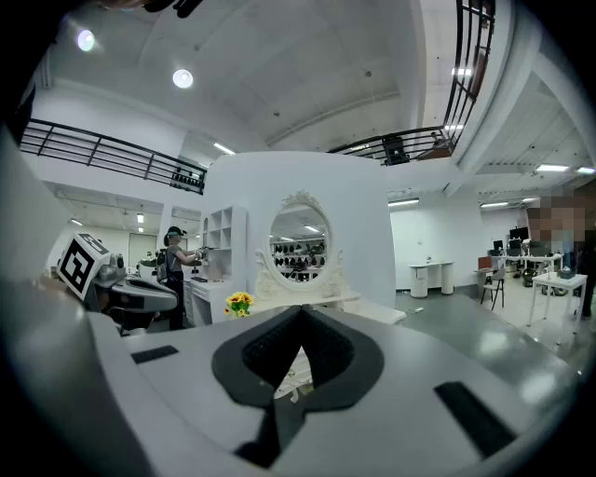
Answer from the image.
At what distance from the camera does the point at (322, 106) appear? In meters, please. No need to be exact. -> 3.72m.
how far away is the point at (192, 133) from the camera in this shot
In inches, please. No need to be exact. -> Somewhere near 122in.
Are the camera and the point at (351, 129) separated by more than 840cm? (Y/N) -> N
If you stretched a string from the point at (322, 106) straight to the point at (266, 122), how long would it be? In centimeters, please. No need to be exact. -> Straight line: 209cm.
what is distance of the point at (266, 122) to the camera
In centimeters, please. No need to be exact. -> The camera is 431cm from the point at (266, 122).
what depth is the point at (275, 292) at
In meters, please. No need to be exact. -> Roughly 0.87m from the viewpoint.
